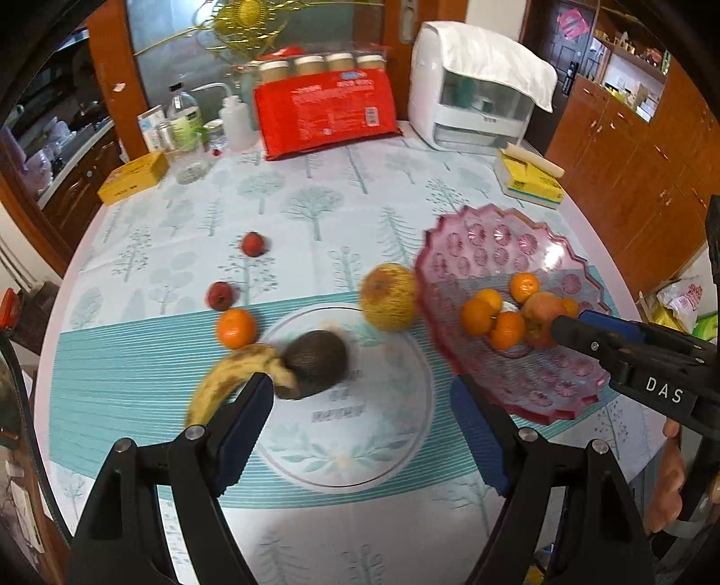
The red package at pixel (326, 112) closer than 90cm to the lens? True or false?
true
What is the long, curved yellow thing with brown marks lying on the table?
A banana
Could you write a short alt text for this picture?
A black gripper reaches over a dining table with fruit scattered on a tree-patterned tablecloth and more in a scalloped bowl.
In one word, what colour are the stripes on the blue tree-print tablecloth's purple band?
Teal, not purple.
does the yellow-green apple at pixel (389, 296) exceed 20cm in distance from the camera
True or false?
true
